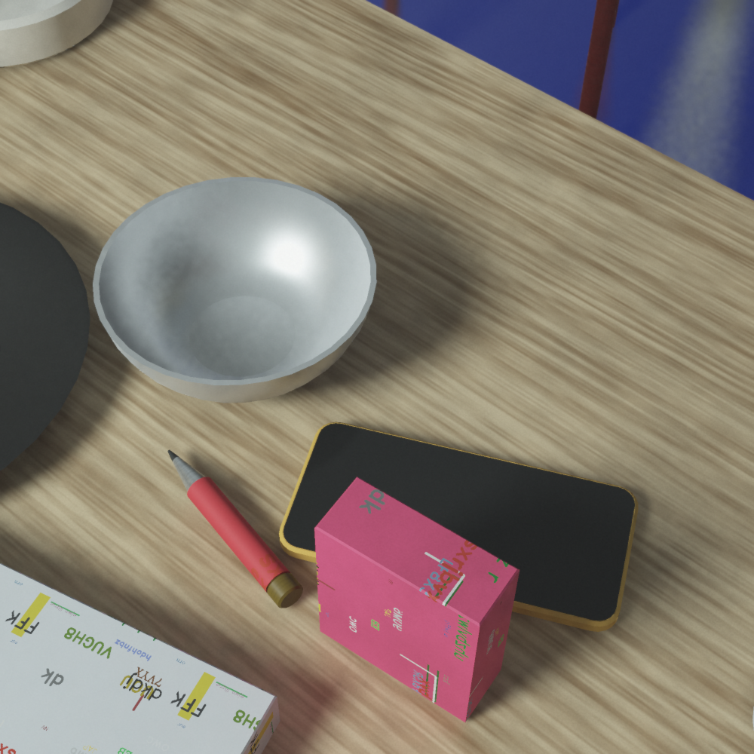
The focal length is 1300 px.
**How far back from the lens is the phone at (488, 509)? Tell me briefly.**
About 61.7 centimetres.

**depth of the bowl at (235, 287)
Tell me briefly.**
70.8 centimetres from the camera.

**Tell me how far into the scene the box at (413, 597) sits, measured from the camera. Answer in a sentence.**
It's about 50.6 centimetres away.

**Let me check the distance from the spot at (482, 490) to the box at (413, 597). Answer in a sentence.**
I get 12.7 centimetres.

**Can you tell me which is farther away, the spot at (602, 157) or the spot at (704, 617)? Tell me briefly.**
Probably the spot at (602, 157).

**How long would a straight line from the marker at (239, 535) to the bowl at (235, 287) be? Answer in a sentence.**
They're about 16.3 centimetres apart.

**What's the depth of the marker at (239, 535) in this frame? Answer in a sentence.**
It's roughly 60.0 centimetres from the lens.

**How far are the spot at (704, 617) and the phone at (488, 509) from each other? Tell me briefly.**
approx 11.0 centimetres

